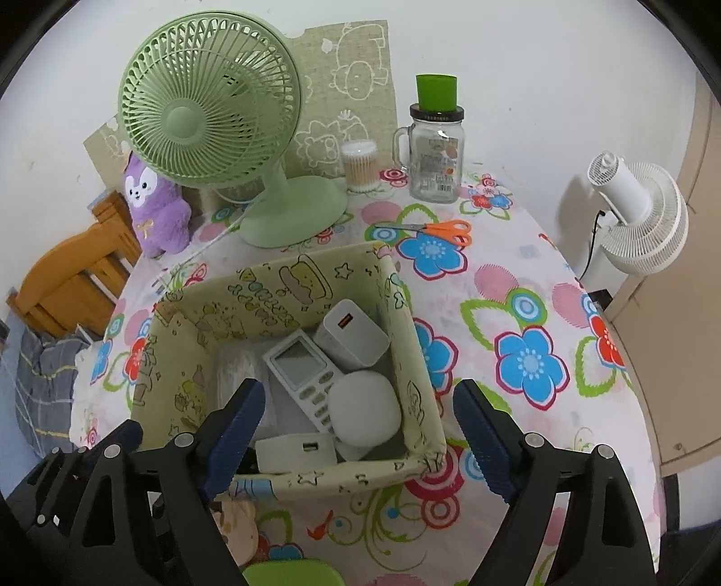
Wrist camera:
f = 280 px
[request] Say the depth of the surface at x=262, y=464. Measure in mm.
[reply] About 165 mm.
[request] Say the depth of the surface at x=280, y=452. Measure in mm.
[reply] About 160 mm.
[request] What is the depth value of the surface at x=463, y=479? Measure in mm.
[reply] About 174 mm.
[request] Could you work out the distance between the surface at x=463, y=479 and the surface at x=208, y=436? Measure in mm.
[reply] About 188 mm.
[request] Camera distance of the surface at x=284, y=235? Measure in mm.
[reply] About 365 mm.
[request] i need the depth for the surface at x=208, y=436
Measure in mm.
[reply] About 72 mm.
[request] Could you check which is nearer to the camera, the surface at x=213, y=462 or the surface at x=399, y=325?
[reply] The surface at x=213, y=462.
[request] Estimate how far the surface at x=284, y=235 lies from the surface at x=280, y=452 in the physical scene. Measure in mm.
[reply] About 289 mm.
